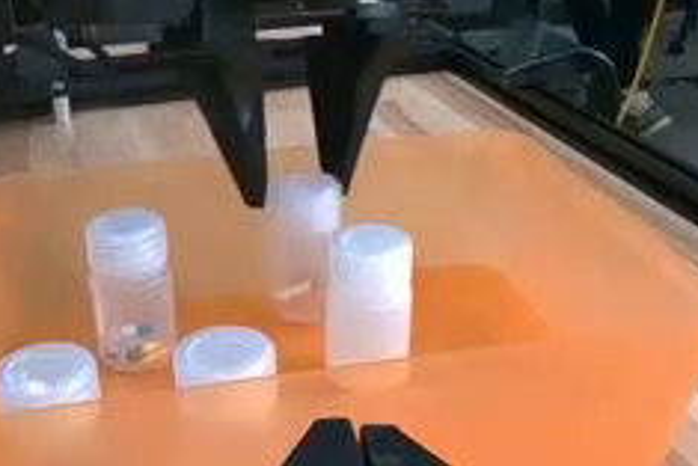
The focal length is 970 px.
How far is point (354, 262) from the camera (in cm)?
36.2
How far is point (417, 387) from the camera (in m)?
0.292
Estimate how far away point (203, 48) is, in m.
0.373
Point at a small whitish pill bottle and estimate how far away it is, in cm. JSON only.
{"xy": [126, 235], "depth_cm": 36.7}
